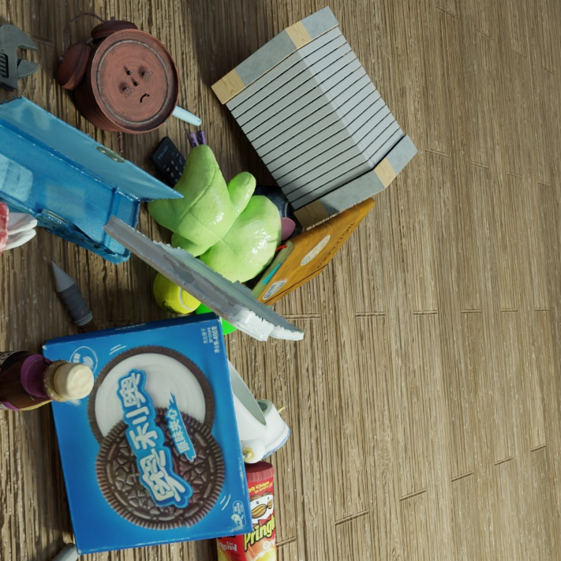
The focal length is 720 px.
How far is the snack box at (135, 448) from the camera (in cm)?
79.2
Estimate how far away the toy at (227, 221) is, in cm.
93.6
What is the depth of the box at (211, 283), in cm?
80.1
